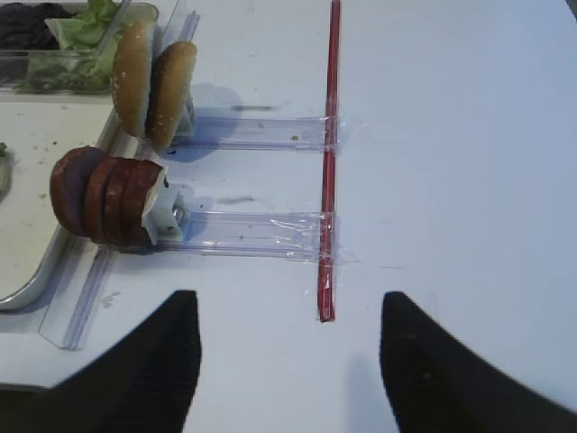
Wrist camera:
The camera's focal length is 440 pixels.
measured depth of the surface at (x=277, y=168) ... 38.0 centimeters
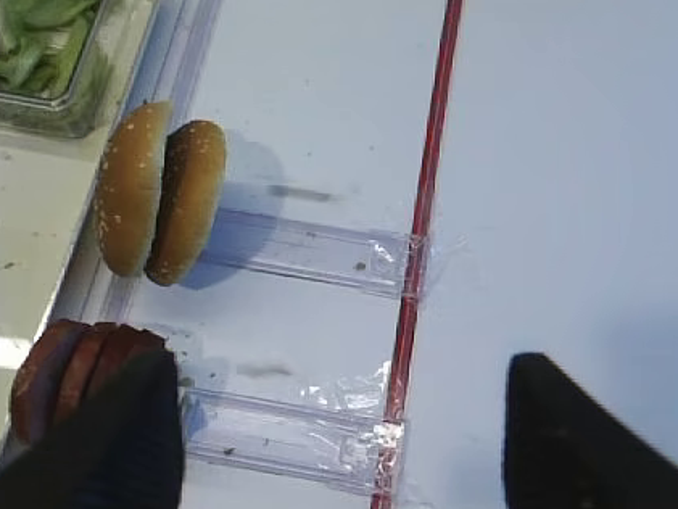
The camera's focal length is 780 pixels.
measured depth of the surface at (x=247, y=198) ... 48.5 centimeters
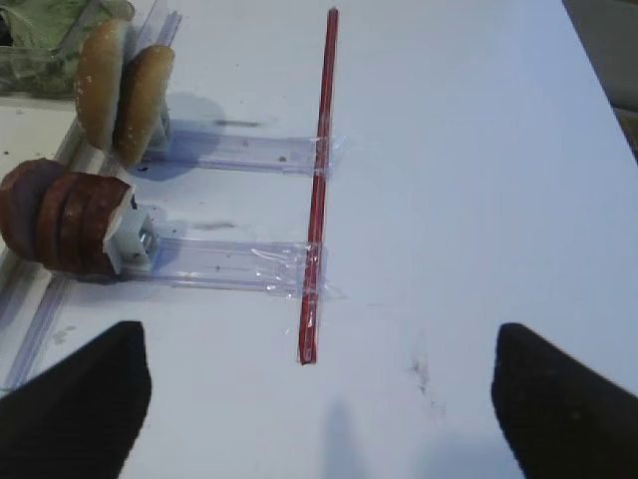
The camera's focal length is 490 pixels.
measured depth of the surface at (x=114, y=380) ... 10.1 centimeters
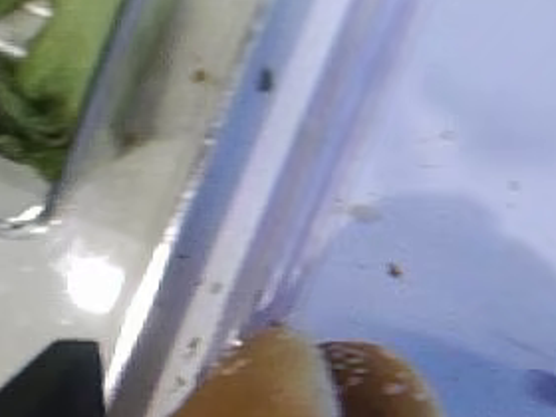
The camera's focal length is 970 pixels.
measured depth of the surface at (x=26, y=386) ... 10.6 centimeters
